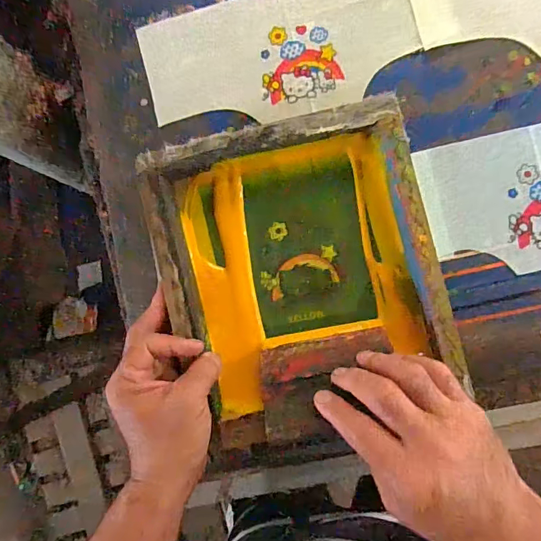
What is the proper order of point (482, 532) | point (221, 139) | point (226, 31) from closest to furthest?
point (482, 532), point (221, 139), point (226, 31)

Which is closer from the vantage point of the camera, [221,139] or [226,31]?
[221,139]

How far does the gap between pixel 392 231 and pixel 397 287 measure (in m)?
0.054

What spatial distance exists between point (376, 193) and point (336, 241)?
6.0 cm

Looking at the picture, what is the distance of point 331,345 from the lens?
1.327 feet

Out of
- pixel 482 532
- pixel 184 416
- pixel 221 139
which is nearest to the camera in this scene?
pixel 482 532

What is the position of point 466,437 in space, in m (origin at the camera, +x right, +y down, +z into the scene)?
(0.134, 0.114, 0.305)

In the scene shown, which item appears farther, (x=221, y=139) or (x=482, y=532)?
(x=221, y=139)

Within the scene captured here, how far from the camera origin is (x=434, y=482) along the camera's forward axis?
289 mm

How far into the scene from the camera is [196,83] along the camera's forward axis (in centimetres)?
45.5

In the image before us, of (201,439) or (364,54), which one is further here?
(364,54)

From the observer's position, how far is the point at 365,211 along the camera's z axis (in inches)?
16.93

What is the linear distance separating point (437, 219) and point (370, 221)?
0.205 ft

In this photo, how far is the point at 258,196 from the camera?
43.7cm

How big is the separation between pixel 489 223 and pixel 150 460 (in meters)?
0.367

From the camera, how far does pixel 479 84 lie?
42.4 centimetres

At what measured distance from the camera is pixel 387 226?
426mm

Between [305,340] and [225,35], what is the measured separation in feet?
1.045

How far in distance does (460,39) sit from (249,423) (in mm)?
411

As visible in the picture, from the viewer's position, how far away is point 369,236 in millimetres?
430

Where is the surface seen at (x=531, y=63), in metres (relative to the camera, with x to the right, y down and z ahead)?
(0.248, -0.197, 0.421)

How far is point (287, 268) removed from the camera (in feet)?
1.439

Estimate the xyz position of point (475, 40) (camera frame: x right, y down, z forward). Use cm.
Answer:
(19.7, -22.1, 42.7)
